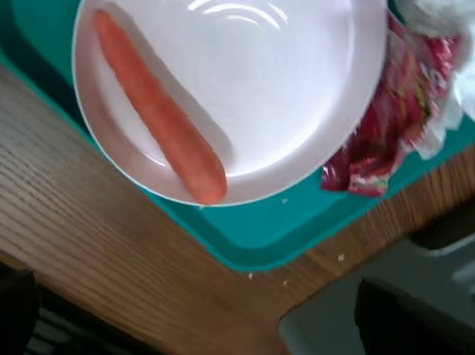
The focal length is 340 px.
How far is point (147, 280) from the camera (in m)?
0.30
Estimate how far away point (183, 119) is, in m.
0.20
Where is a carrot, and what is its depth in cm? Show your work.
Position in the image: (193, 160)
Edge pixels: (93, 22), (221, 199)
Size in pixels = sqrt((221 - 93)**2 + (199 - 22)**2) = 218 px
Physical size ~ 12.9 cm
Distance from the camera = focal length * physical size / size in pixels = 340 * 12.9 / 218 = 20.1 cm
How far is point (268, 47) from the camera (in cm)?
21.0
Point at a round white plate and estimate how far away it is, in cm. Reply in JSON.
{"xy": [262, 52], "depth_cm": 21.1}
